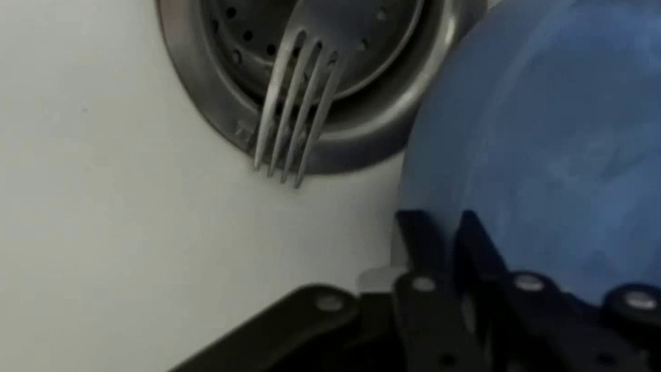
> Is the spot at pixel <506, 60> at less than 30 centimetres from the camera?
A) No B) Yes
B
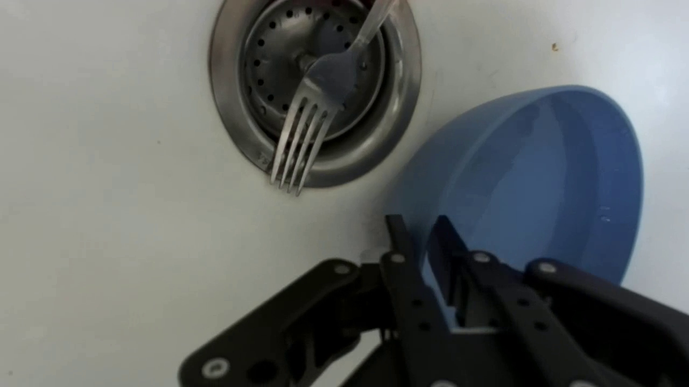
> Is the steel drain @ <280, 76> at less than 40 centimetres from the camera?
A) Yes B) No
A
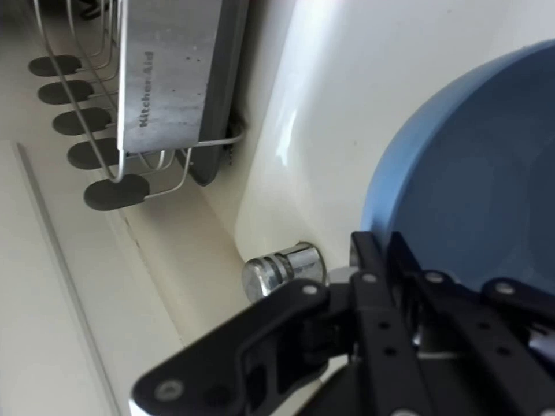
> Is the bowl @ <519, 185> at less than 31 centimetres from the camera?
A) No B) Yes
B
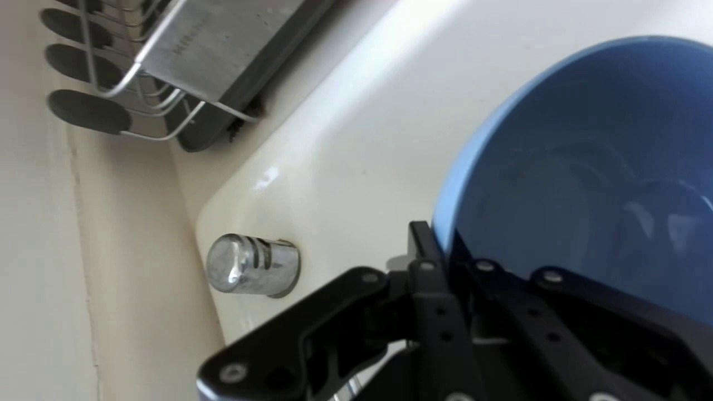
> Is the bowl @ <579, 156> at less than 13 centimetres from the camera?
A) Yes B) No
B
